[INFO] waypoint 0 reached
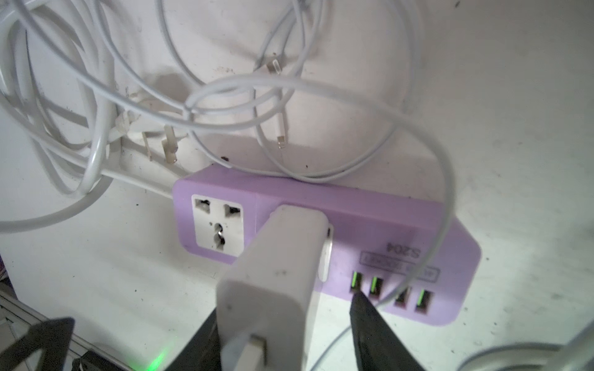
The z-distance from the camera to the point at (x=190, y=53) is 0.128 m.
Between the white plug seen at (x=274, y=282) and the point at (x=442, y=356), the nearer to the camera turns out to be the white plug seen at (x=274, y=282).
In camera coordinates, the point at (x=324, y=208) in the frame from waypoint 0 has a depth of 0.100 m.
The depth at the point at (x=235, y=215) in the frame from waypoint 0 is 0.116 m.
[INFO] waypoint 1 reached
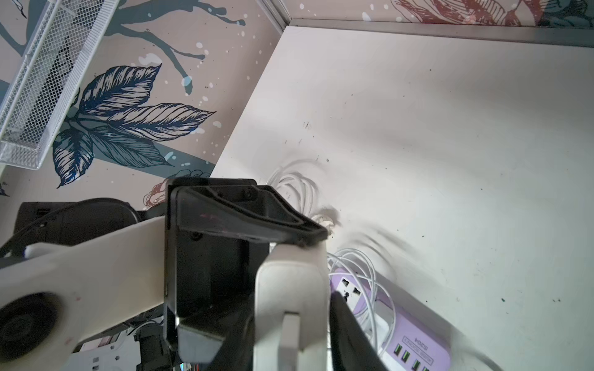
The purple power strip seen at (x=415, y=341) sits 0.254 m from the camera.
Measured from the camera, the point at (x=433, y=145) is 0.319 m away.
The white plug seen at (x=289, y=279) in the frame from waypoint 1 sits 0.074 m from the camera.
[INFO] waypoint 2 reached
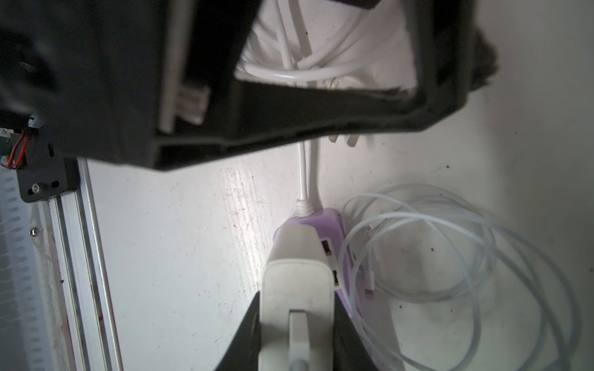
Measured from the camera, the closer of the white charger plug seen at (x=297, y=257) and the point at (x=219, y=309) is the white charger plug seen at (x=297, y=257).
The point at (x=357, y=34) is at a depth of 0.166 m.
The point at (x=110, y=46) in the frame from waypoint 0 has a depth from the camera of 0.139 m.
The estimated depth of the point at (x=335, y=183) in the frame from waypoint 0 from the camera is 0.126 m.
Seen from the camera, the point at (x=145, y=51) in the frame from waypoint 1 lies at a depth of 0.457 m.
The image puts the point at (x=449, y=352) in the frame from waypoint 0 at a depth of 0.137 m.
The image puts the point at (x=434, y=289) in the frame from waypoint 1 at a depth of 0.280 m.
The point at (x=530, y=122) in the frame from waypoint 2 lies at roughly 0.145 m from the camera.
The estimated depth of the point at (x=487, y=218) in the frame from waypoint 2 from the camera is 0.151 m.
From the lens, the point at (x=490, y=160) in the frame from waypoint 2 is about 0.150 m away.
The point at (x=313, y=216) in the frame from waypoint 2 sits 0.162 m from the camera.
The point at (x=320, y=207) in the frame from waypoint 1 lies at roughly 0.398 m from the camera.
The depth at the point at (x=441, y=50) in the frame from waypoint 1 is 0.344 m.
